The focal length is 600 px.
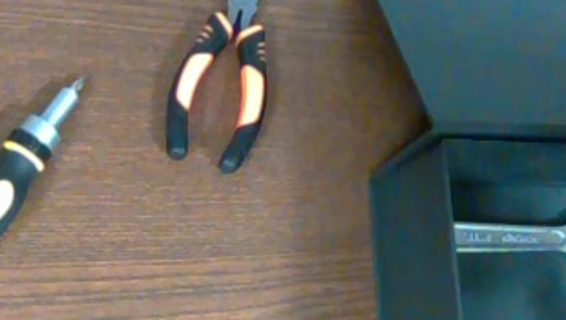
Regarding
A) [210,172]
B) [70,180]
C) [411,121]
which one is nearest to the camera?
[70,180]

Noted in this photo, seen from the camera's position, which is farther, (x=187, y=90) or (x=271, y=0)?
(x=271, y=0)

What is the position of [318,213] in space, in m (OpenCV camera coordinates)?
(0.019, 0.031, 0.346)

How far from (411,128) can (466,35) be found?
0.207 ft

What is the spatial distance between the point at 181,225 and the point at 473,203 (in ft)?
0.571

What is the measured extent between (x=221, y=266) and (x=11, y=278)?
112 millimetres

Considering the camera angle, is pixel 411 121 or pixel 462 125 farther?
pixel 411 121

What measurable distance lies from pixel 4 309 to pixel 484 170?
0.891 feet

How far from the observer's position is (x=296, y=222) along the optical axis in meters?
0.341

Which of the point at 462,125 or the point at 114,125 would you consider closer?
the point at 462,125

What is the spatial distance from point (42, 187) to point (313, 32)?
188mm

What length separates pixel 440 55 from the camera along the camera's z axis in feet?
1.060

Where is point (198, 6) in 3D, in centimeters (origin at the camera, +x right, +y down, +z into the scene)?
(-5.3, -9.4, 36.4)

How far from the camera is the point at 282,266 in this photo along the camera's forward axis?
332mm

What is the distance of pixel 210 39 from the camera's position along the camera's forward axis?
340 millimetres

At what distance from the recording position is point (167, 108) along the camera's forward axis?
0.342 metres

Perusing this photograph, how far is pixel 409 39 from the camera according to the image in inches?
12.96

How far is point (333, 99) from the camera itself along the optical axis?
0.367m

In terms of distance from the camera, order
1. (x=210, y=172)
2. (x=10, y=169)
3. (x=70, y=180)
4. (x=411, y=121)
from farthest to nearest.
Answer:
(x=411, y=121) > (x=210, y=172) > (x=70, y=180) > (x=10, y=169)

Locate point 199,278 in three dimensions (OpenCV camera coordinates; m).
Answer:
(-0.046, 0.065, 0.320)

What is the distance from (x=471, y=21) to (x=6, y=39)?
0.268m

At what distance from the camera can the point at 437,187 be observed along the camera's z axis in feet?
0.934

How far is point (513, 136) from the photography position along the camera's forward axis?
296 mm
